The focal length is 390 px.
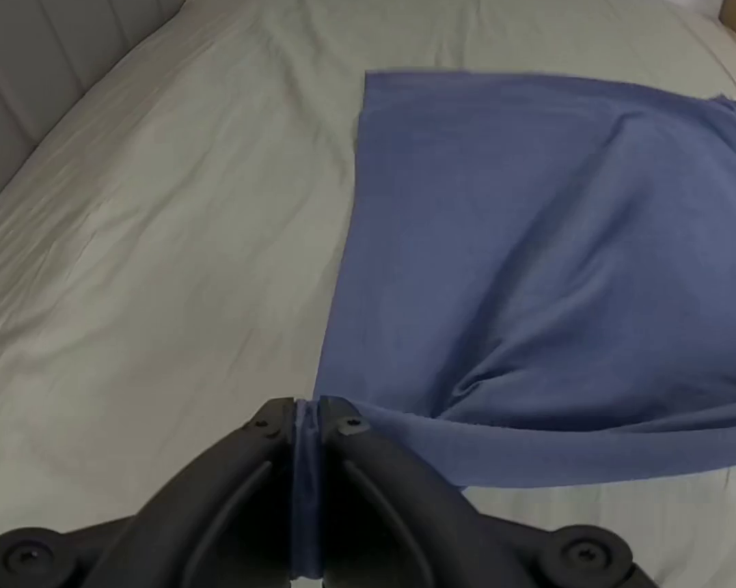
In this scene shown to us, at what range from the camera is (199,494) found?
0.064 m

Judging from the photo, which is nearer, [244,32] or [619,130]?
[619,130]

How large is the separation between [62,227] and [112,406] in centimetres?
20.9

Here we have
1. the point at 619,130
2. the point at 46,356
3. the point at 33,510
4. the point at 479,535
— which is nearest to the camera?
the point at 479,535

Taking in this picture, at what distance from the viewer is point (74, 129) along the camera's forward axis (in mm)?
392

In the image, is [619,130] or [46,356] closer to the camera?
[46,356]

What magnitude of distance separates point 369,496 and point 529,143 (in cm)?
32.0

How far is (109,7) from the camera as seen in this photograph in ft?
1.484

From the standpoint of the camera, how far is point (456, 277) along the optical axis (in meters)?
0.250

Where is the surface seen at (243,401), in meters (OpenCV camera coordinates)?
(-0.071, 0.065, 0.215)

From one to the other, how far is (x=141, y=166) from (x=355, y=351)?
0.290 m

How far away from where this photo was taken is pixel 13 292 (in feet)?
0.843

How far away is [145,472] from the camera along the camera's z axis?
0.191 m

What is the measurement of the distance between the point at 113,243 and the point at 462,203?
28.8 cm

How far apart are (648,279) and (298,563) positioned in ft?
0.894

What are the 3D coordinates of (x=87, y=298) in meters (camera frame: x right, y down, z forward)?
(-0.220, 0.009, 0.253)

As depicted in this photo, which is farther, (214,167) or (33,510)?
(214,167)

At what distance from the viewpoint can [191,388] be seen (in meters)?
0.219

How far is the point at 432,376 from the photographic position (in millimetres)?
216

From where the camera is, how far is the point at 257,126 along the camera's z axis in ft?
1.138

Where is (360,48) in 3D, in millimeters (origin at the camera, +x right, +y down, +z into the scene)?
(0, -307, 423)

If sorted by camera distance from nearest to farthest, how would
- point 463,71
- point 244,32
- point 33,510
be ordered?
point 33,510 → point 463,71 → point 244,32

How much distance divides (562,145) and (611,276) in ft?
0.440
